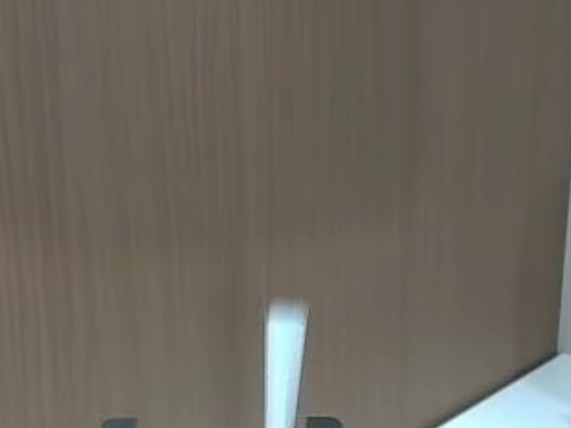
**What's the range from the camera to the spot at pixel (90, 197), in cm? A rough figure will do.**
Roughly 32 cm from the viewpoint.

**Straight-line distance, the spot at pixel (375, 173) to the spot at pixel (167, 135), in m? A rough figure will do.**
Straight line: 0.17 m.

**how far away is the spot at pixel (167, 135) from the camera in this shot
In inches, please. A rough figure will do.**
It's about 14 in away.

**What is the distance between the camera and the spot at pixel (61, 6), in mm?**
I'd say 303 mm.

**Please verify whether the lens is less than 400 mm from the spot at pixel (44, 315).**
Yes.

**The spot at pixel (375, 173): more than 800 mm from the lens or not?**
No.

